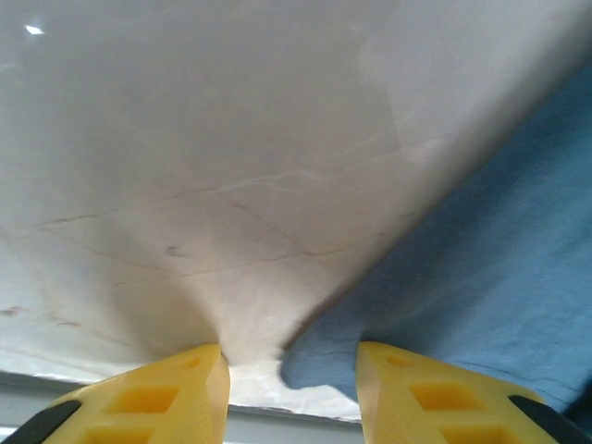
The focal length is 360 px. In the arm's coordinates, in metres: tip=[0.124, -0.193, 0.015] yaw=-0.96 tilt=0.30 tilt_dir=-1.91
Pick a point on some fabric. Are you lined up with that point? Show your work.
Fabric: pixel (484, 290)
Where the gripper would land: (292, 356)
Offset right in the picture ~ 0.044 m
Offset up in the picture ~ 0.022 m
Picture right, in the arm's axes = (cos(yaw), sin(yaw)) = (cos(-0.96), sin(-0.96)) = (0.574, -0.819)
Picture up, in the arm's axes = (-sin(yaw), cos(yaw)) = (0.819, 0.574)
Move = offset right * picture right + offset up * picture up = 0.044 * (0.574, -0.819) + 0.022 * (0.819, 0.574) = (0.043, -0.023) m
New position = tip + move = (0.124, -0.193) + (0.043, -0.023) = (0.167, -0.216) m
Length of the move = sqrt(0.043**2 + (-0.023)**2) = 0.049 m
Lined up (within 0.02 m)? 0.049 >= 0.02, so no
